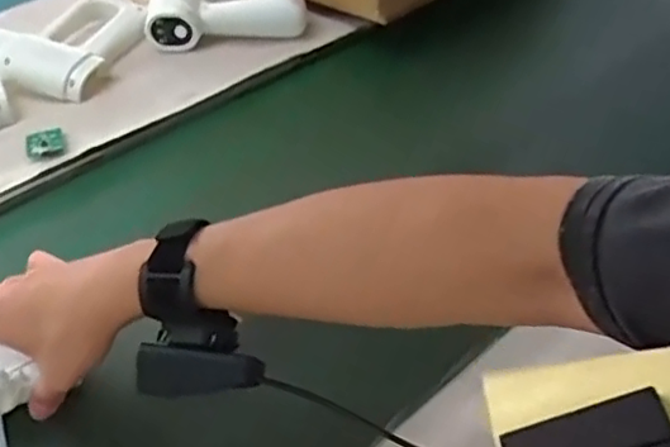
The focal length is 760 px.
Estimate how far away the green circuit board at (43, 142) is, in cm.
73.7
